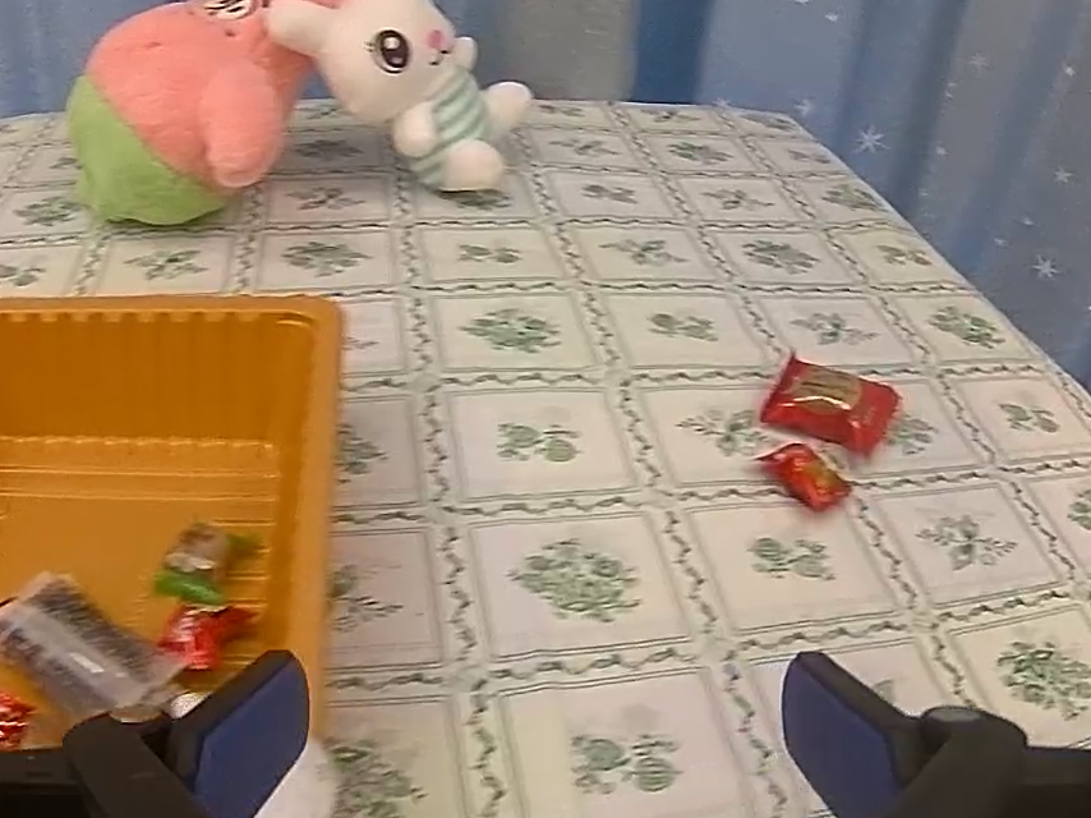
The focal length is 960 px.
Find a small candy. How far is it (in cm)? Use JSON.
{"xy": [797, 465], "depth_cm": 44.8}
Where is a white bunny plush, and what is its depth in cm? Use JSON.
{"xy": [385, 50], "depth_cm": 57.1}
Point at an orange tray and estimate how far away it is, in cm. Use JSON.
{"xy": [15, 442], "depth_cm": 41.8}
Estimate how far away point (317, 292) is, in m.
0.538
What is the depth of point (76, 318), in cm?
40.1
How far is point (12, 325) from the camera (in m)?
0.395
